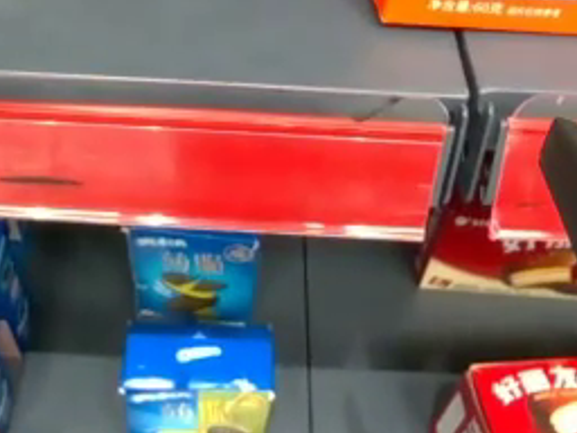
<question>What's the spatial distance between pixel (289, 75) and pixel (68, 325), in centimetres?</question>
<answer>43.2 cm</answer>
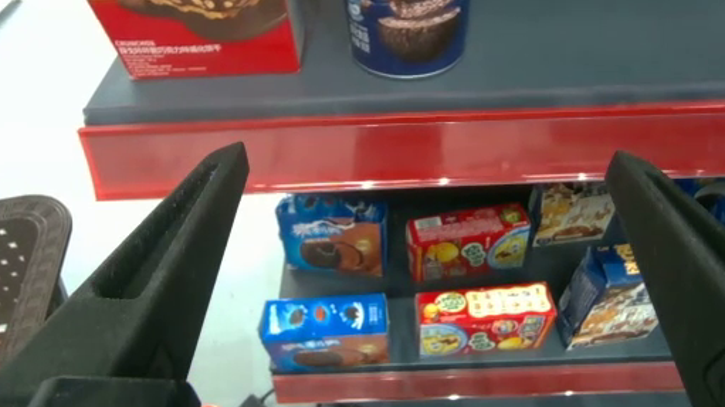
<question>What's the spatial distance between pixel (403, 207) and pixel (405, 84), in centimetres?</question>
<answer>36.9 cm</answer>
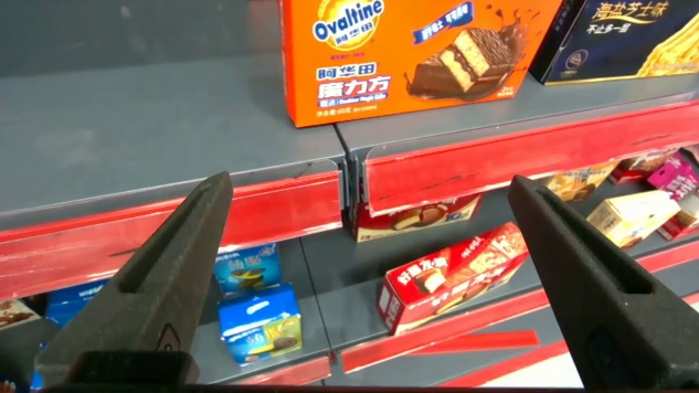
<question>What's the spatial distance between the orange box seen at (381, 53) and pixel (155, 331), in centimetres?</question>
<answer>19.5 cm</answer>
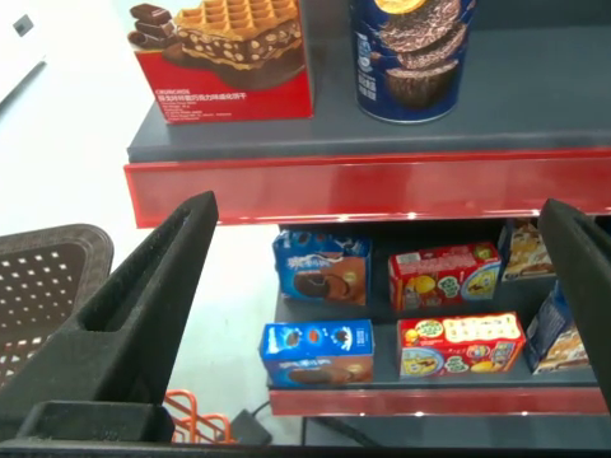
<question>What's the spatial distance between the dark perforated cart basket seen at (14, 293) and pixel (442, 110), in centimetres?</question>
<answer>30.2 cm</answer>
